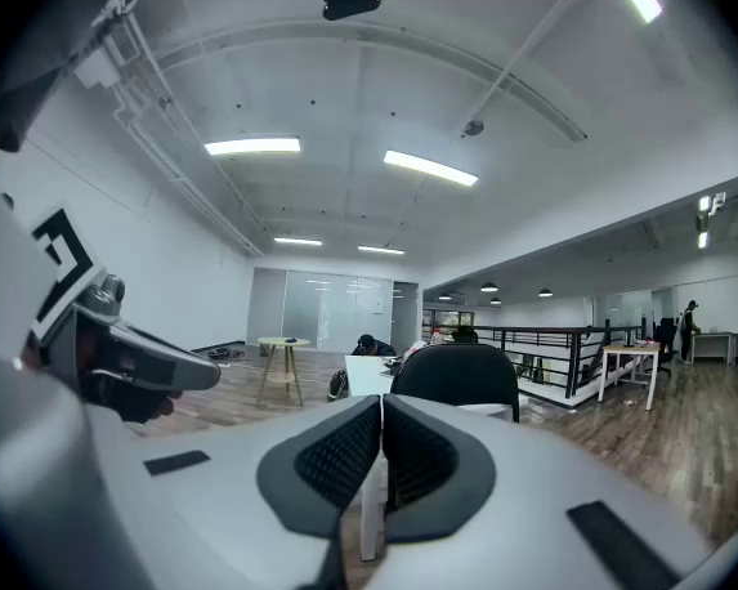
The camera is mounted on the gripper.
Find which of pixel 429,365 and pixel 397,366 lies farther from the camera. Pixel 397,366
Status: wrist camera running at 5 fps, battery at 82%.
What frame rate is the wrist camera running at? The wrist camera is running at 5 fps.
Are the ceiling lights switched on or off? Switched on
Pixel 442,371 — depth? Approx. 51.8 centimeters
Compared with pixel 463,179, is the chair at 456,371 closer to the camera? Yep
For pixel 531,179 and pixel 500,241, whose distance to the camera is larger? Pixel 500,241
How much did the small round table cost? I can't tell the table's price from the photo.
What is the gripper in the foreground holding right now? Nothing
